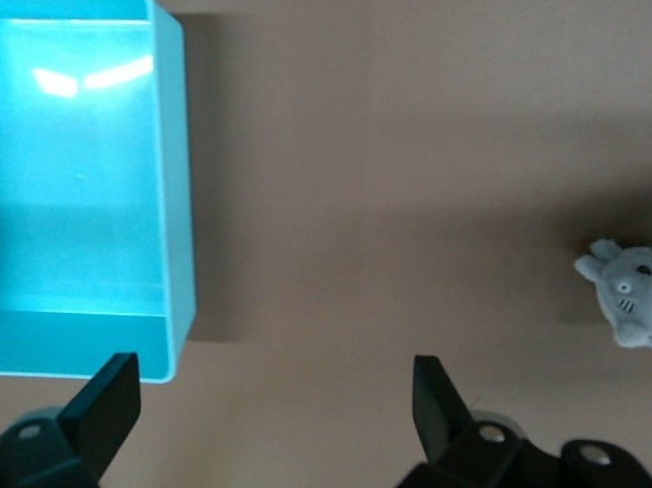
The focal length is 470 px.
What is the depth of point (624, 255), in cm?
43.1
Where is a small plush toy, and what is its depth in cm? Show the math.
Position in the image: (639, 281)
Edge pixels: (630, 248), (630, 347)
Span in pixels = 347 - 248 = 99 px
True span: about 8.9 cm
Distance = focal length * true span / span in pixels = 470 * 8.9 / 99 = 42.3 cm
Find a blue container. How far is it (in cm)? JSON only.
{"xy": [54, 209], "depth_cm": 47.4}
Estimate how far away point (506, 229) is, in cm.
46.0
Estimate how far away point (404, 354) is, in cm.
49.9
